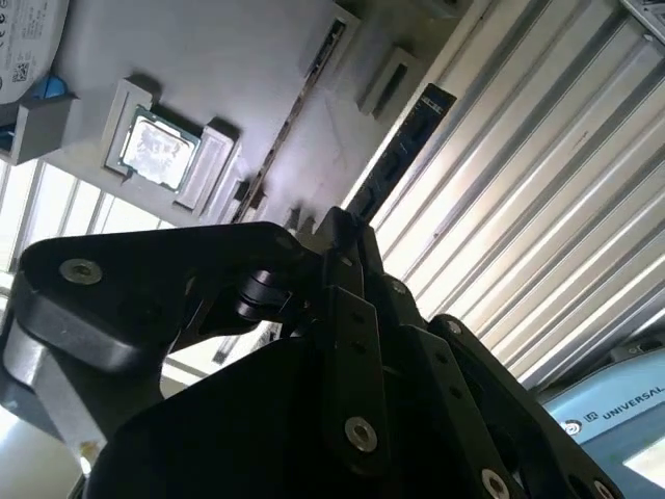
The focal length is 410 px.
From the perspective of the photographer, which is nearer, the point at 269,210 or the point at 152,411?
the point at 152,411

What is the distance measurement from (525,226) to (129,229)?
26.2 cm

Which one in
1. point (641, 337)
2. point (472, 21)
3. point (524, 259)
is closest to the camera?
point (472, 21)

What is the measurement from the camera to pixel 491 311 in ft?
0.986

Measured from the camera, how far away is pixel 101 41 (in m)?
0.210

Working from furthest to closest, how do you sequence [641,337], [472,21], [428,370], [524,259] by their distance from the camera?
[641,337]
[524,259]
[472,21]
[428,370]

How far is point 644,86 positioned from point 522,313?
160 millimetres

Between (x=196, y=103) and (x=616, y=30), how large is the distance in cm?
22.5

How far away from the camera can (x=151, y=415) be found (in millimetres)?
60

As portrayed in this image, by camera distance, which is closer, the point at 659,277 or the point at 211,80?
the point at 211,80

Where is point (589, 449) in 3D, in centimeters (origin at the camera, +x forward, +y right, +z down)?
(32.6, 20.7, 16.1)

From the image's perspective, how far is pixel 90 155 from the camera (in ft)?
0.784

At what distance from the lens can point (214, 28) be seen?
207 millimetres

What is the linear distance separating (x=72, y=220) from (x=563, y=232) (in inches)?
12.78

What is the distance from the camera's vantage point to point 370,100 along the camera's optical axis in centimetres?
21.4

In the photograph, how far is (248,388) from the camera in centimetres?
7.2

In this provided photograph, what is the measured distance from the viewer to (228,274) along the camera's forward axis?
9.7 cm

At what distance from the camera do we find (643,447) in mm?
322

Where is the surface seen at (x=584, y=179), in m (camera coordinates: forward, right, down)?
(0.251, 0.156, -0.043)

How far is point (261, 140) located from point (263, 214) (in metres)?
0.046

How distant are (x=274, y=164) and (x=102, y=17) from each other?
0.369ft

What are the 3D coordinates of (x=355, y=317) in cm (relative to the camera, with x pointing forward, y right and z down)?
(9.1, 0.5, 1.5)

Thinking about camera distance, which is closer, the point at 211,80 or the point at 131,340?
the point at 131,340
